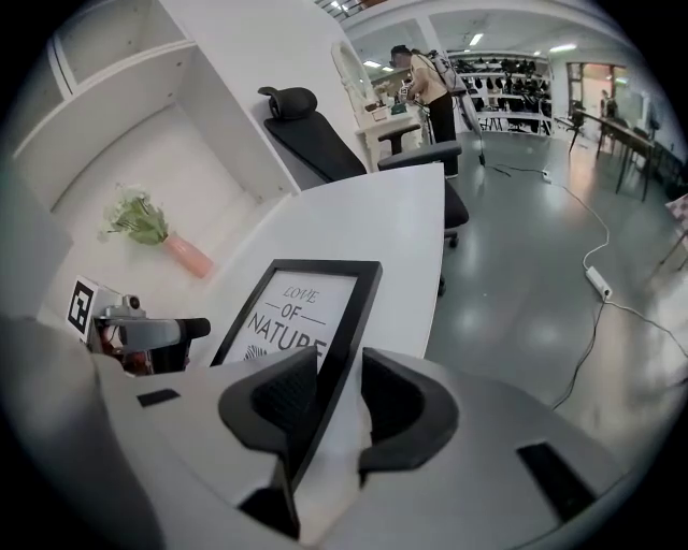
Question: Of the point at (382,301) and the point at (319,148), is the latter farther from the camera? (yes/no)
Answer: yes

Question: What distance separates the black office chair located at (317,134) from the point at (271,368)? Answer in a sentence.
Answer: It's about 84.1 cm.

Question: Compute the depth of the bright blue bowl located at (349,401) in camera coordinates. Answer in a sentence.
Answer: I don't see a bright blue bowl.

